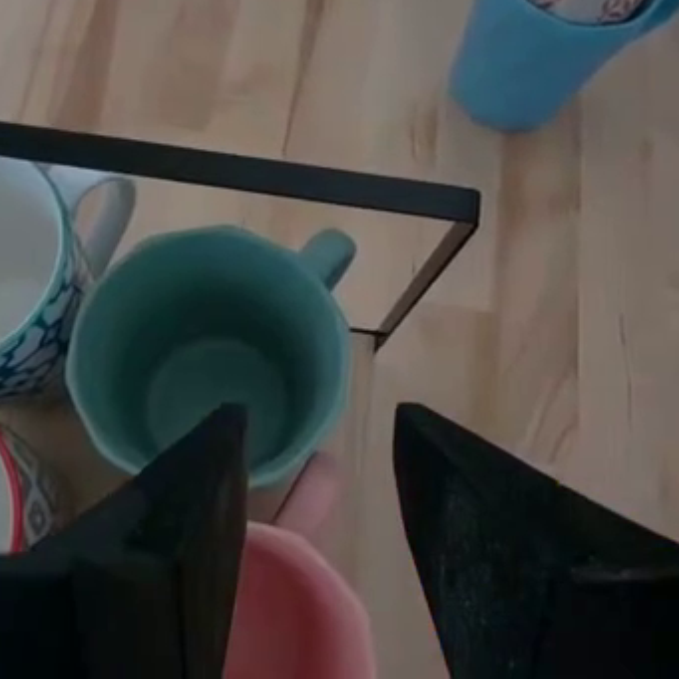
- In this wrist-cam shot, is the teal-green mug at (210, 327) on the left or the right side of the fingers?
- Left
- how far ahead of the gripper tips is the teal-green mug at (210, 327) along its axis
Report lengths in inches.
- 7in
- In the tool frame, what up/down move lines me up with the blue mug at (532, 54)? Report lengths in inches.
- Up 3in
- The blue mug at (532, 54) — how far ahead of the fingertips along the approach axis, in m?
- 0.28m
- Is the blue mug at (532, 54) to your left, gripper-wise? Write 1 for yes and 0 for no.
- 0
